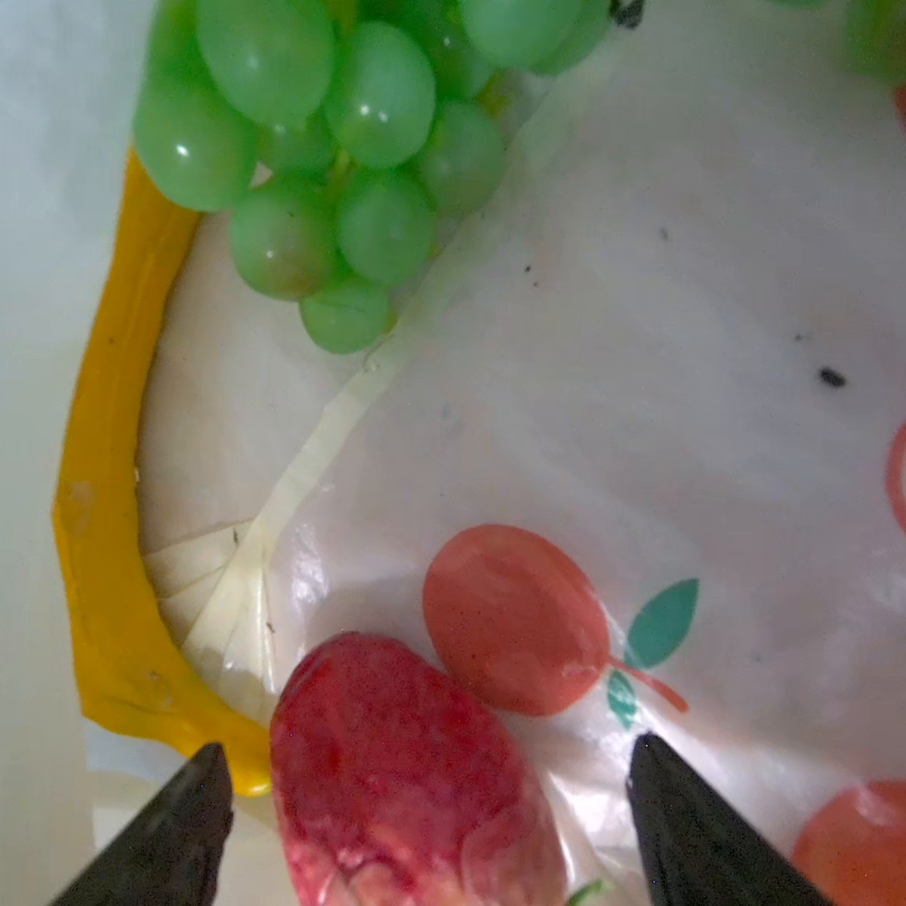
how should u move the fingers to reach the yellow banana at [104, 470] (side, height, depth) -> 89 millimetres left; 23 millimetres up; 64 millimetres forward
